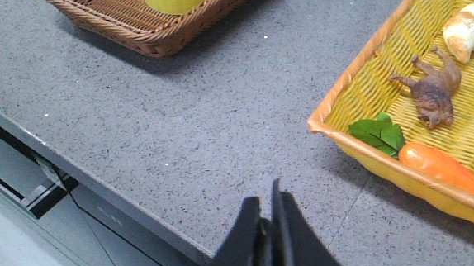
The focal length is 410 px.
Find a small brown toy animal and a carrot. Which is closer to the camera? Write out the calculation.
Small brown toy animal: at (432, 92), depth ≈ 41.9 cm
Carrot: at (421, 157), depth ≈ 35.5 cm
Depths: 35.5 < 41.9
Closer: carrot
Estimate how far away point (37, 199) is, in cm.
62.8
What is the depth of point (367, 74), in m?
0.427
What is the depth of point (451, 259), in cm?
33.9
